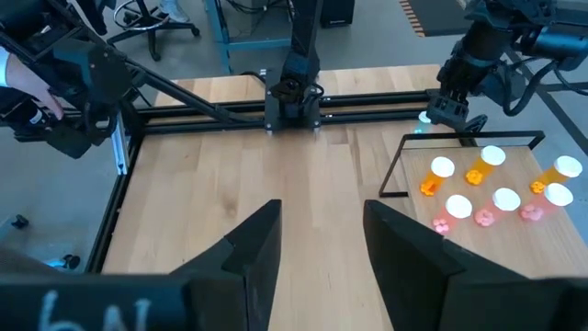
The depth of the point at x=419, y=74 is 30.6 inches.
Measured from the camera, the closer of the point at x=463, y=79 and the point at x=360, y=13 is the point at x=463, y=79.
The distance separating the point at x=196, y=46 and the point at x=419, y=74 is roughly 78.4 inches.
